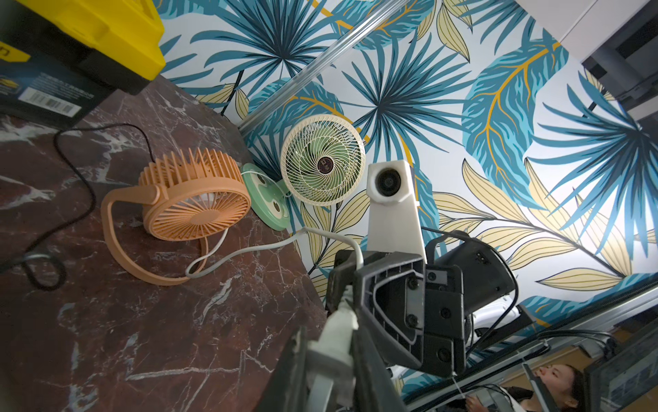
How far from the camera would you say the white plug located at column 338, row 331 is? Use a full sentence.
Answer:
In this image, the depth of the white plug located at column 338, row 331 is roughly 8.9 cm.
Vertically, in the tool's frame, how far is it from the tool tip's line to the white plug located at column 338, row 331? Use a full sentence.
Answer:
In the gripper's frame, the white plug located at column 338, row 331 sits relative to its pointing line, up or down, at 0.7 cm up.
sideways offset the white plug located at column 338, row 331 vs gripper
Use a full sentence.
Answer:
Measured sideways from the fingers, the position of the white plug located at column 338, row 331 is 0.4 cm right.
